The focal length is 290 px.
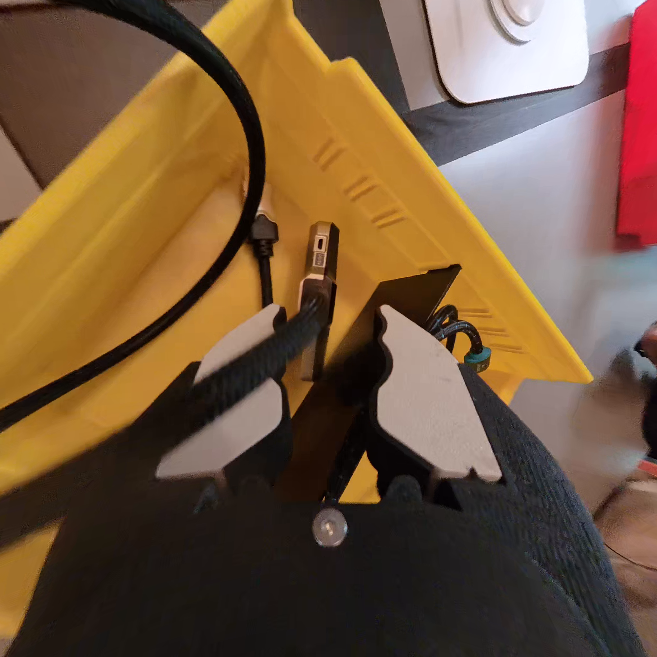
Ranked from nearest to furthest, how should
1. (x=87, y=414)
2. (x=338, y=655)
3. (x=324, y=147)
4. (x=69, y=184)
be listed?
(x=338, y=655) < (x=69, y=184) < (x=324, y=147) < (x=87, y=414)

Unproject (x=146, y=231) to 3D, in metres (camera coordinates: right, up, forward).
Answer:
(-0.085, 0.045, 0.137)

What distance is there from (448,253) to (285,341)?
0.127 m

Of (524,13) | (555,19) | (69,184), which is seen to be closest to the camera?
(69,184)

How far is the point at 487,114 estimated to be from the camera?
273 mm

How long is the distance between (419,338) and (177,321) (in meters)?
0.149

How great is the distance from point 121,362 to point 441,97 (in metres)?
0.320

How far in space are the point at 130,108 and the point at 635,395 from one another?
26.94 inches

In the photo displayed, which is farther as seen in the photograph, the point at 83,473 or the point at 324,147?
the point at 324,147

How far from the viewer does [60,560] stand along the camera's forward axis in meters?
0.049

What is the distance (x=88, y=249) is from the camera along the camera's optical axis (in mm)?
104

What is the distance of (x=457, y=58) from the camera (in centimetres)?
24.7

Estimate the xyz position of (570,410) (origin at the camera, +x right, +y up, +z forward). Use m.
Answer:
(0.325, -0.110, 0.384)

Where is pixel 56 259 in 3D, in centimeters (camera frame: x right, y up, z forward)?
(-8.5, 2.1, 9.2)

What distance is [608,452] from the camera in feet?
1.443

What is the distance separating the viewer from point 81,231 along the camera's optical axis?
3.69 inches

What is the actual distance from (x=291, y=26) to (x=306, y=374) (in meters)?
0.168

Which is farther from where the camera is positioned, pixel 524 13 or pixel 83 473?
pixel 524 13

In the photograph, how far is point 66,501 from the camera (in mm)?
74

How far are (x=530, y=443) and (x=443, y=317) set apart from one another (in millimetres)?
102

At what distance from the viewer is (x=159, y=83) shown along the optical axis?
0.085 meters

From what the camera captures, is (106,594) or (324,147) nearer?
(106,594)

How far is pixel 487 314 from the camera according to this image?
194mm
